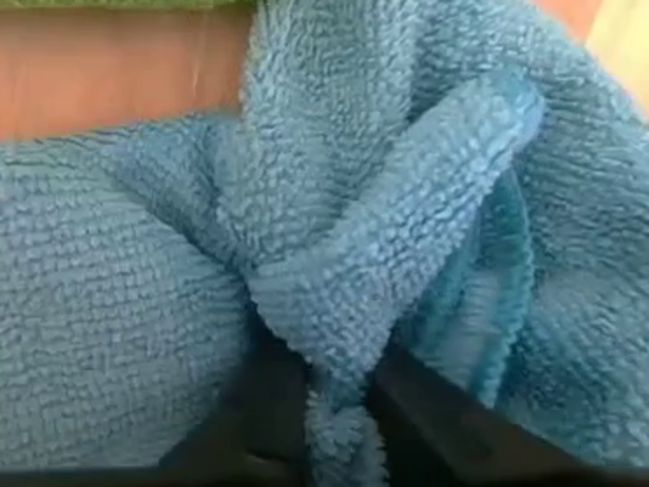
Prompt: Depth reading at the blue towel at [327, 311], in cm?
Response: 8.5cm.

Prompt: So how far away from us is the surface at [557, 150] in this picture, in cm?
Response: 9.8cm.

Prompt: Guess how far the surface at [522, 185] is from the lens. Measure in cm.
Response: 10.1cm.

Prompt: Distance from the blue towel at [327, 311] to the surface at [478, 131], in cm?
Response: 3.6cm.

